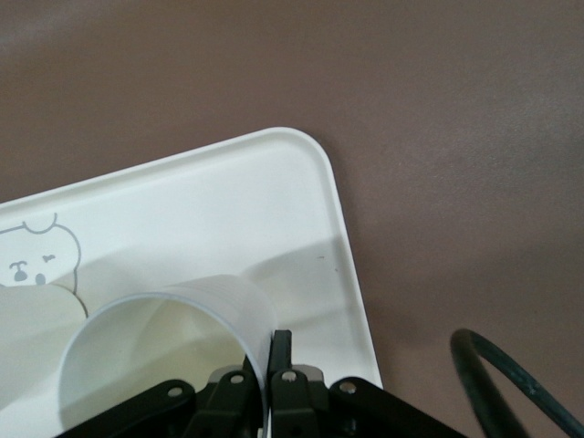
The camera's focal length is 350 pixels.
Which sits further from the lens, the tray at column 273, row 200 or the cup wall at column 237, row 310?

tray

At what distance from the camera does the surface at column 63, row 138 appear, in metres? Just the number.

0.250

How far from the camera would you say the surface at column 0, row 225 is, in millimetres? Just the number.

254

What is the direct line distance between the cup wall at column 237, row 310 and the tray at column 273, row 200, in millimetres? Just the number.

99

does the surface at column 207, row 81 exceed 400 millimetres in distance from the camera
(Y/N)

N.

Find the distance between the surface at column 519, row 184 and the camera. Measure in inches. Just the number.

8.2

